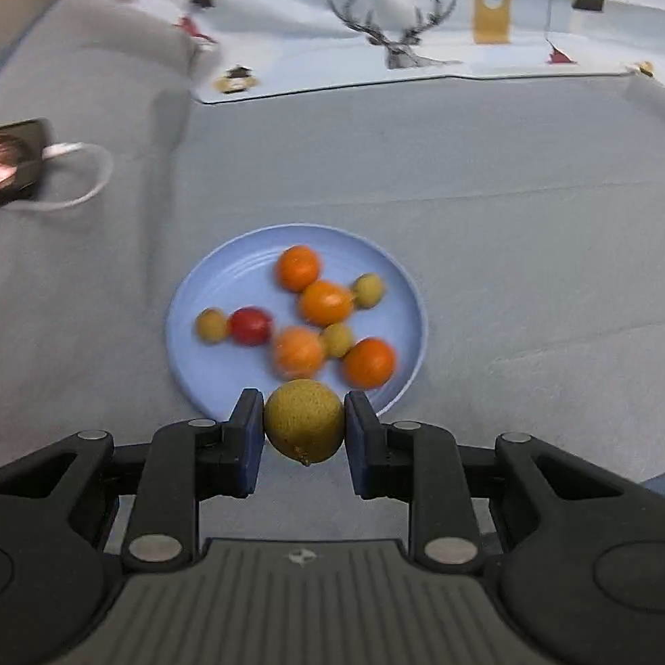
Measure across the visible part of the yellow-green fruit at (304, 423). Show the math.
True size ≈ 2.4 cm
Opposite edges: (304, 379), (304, 464)
Size in the image = 464 - 379 = 85 px
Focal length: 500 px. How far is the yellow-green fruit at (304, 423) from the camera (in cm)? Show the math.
Depth = focal length × true size / size in the image = 500 × 2.4 / 85 = 14.1 cm
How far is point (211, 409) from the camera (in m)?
0.344
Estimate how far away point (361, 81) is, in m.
0.631
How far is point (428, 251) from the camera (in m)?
0.463
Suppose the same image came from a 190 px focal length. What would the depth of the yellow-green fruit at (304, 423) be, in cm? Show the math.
Depth = focal length × true size / size in the image = 190 × 2.4 / 85 = 5.4 cm
